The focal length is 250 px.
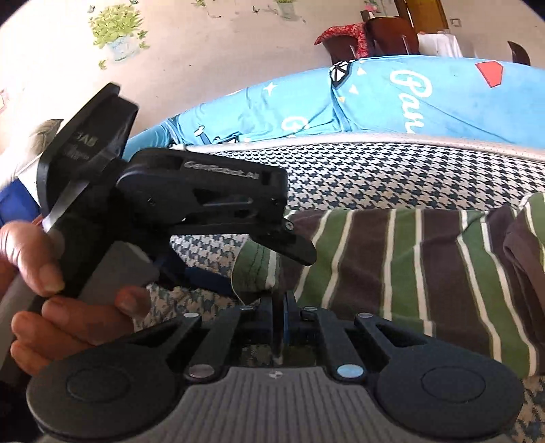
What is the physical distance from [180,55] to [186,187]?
158.1 cm

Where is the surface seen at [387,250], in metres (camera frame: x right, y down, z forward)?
(0.103, 0.013, 0.216)

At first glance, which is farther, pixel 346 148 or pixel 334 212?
pixel 346 148

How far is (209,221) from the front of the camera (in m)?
0.121

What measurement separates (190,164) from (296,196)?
283 millimetres

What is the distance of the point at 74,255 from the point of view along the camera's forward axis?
9.9 centimetres

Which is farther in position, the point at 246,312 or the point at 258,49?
the point at 258,49

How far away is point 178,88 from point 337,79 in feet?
3.836

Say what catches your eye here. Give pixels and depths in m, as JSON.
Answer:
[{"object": "houndstooth cushion", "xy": [392, 177], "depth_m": 0.324}, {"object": "blue sheet", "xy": [375, 99], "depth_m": 0.432}]

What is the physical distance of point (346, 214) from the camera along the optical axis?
275 millimetres

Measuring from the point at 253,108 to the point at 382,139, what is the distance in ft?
1.238

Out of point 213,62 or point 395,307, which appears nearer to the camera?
point 395,307

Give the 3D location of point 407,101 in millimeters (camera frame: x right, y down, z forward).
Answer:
(258, -263, 392)

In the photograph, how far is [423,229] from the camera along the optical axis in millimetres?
211

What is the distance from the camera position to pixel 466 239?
0.181 metres

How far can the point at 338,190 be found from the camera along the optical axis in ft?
1.141

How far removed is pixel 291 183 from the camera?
411 mm

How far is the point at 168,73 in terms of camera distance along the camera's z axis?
1.164 m
